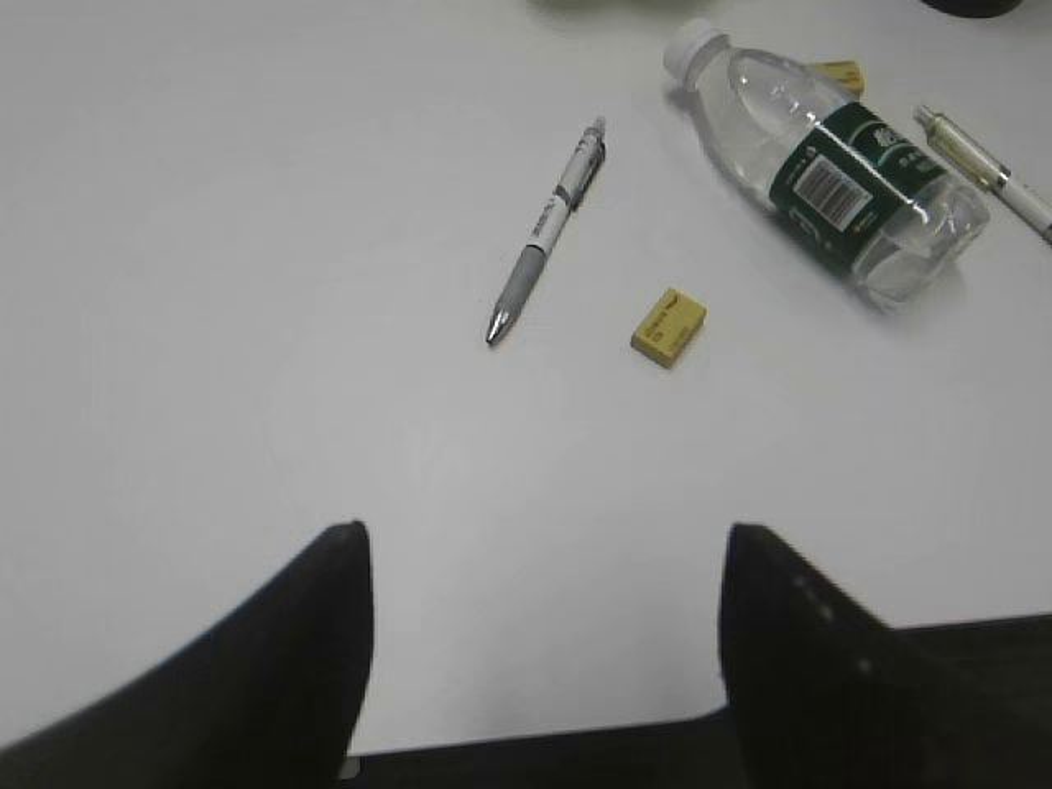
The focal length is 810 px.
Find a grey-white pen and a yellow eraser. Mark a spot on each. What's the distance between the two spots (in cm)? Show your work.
Grey-white pen: at (549, 229), depth: about 39.6 cm
Yellow eraser: at (669, 326), depth: about 37.0 cm
Gap in the image plane: about 7.3 cm
Depth gap = 39.6 - 37.0 = 2.6 cm
Distance = sqrt(gap in the image plane^2 + depth gap^2) = sqrt(7.3^2 + 2.6^2) = 7.7 cm
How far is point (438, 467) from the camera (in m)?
0.348
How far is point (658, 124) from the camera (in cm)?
44.1
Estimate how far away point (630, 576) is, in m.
0.327
